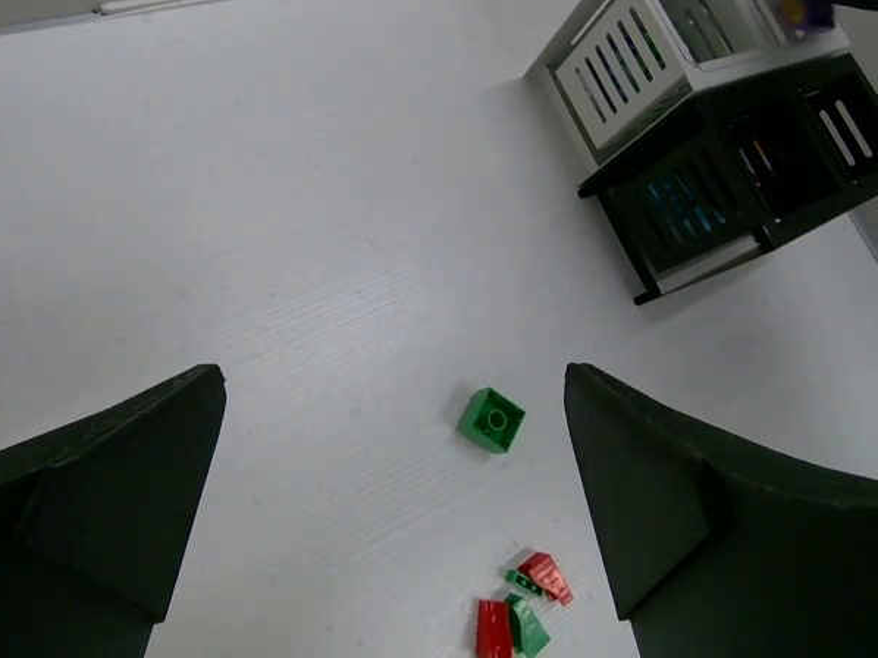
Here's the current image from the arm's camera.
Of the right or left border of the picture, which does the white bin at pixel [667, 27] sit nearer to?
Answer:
Right
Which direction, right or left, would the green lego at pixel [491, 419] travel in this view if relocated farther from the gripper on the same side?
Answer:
Right
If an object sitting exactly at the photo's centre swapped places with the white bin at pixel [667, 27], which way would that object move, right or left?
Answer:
Right
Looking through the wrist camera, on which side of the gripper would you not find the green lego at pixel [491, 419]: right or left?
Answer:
Left
